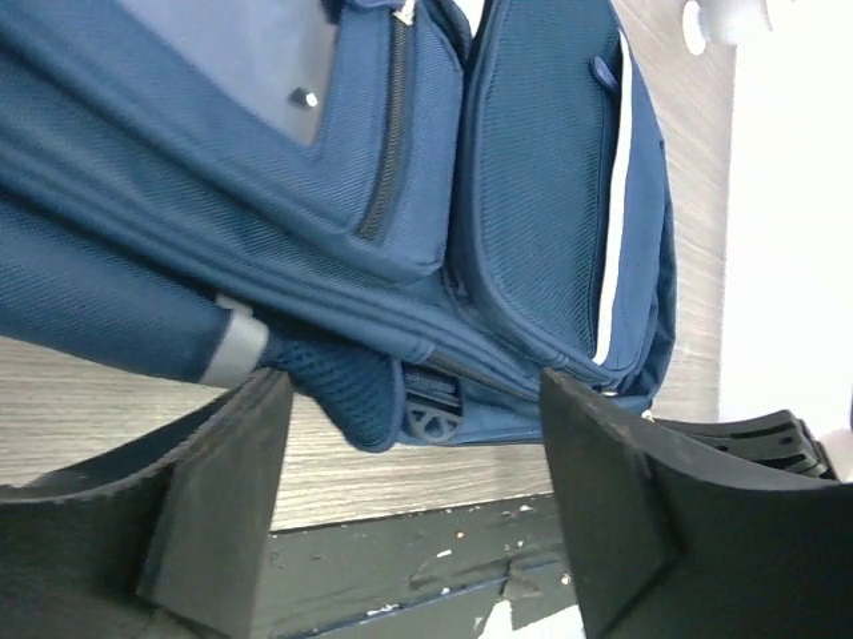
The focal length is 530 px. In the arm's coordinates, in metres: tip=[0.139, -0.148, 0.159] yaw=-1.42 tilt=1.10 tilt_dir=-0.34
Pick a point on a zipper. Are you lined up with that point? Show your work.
Zipper: at (397, 20)
Spot straight below the gripper: (318, 376)
Error right in the picture ≈ 0.028 m
Error up in the picture ≈ 0.137 m
Picture right, in the arm's axes = (cos(yaw), sin(yaw)) = (cos(-1.42), sin(-1.42)) = (0.150, -0.989)
Picture up, in the arm's axes = (-sin(yaw), cos(yaw)) = (0.989, 0.150)
Move = error right · picture right + error up · picture up = 0.028 · (0.150, -0.989) + 0.137 · (0.989, 0.150) = (0.140, -0.007) m
Target = tip + move = (0.139, -0.148) + (0.140, -0.007) = (0.279, -0.155) m
Length of the move = √(0.140² + (-0.007)²) = 0.140 m
Lined up (within 0.02 m)? 0.140 ≥ 0.02, so no
